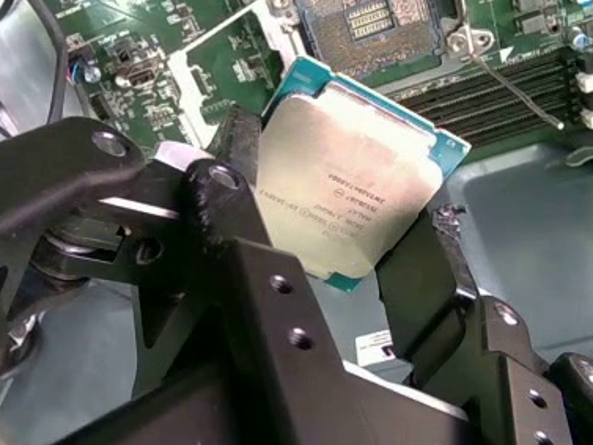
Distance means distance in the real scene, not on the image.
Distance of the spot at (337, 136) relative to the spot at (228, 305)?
It comes to 7 cm.

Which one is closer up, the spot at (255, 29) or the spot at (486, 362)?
Looks like the spot at (486, 362).

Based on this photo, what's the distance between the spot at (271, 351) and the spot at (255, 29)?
I'd say 24 cm.

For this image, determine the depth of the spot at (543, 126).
I'd say 31 cm.

